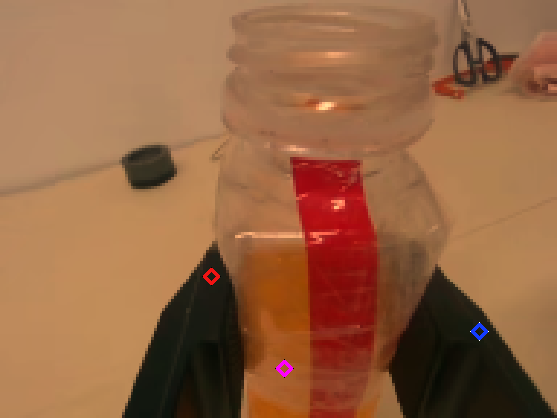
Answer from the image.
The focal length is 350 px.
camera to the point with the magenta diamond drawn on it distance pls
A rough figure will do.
0.07 m
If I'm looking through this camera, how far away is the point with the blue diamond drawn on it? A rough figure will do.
0.06 m
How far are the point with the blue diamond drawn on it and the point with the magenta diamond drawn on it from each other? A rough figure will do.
0.04 m
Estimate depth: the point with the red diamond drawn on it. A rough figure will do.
0.07 m
